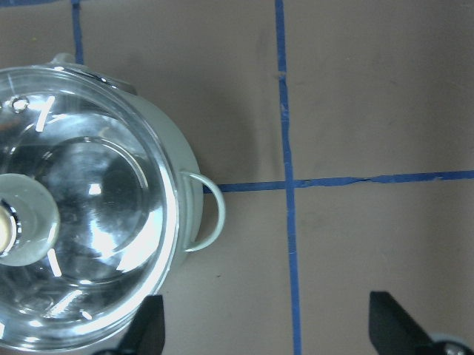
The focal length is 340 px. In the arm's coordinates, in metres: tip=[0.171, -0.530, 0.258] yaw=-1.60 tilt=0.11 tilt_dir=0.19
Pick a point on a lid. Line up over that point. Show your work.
Lid: pixel (72, 137)
Going straight down, the gripper lands at: (254, 224)
Error right in the image ≈ -0.192 m
Error up in the image ≈ 0.104 m
Image right, in the arm's axes = (cos(yaw), sin(yaw)) = (cos(-1.60), sin(-1.60)) = (-0.029, -1.000)
Image up, in the arm's axes = (-sin(yaw), cos(yaw)) = (1.000, -0.029)
Move = error right × image right + error up × image up = -0.192 × (-0.029, -1.000) + 0.104 × (1.000, -0.029) = (0.110, 0.189) m
Goal = tip + move = (0.171, -0.530) + (0.110, 0.189) = (0.281, -0.341) m
Length of the move = √(0.110² + 0.189²) = 0.219 m
Lined up already (within 0.02 m)? 0.219 ≥ 0.02, so no
